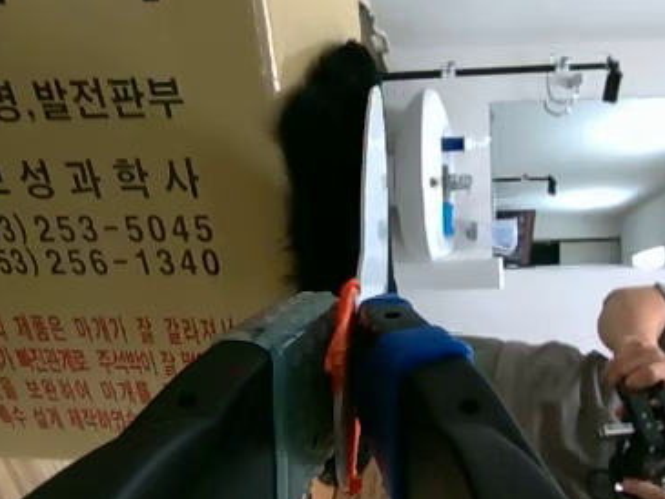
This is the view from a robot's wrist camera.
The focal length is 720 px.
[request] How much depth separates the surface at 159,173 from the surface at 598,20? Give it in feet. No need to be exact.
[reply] 7 feet farther.
